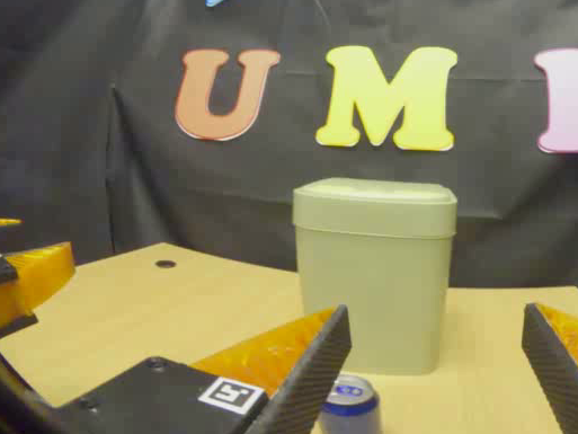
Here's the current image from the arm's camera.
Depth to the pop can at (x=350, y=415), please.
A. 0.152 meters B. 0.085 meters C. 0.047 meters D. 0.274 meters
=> D. 0.274 meters
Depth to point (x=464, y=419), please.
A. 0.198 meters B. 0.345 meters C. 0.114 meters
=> B. 0.345 meters
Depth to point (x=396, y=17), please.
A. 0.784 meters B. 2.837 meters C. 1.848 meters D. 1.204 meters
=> A. 0.784 meters
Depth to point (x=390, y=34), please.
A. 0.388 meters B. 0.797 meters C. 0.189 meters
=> B. 0.797 meters
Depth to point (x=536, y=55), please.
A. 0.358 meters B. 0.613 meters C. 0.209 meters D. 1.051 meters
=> B. 0.613 meters
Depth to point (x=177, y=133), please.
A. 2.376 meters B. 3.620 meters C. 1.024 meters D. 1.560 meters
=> C. 1.024 meters
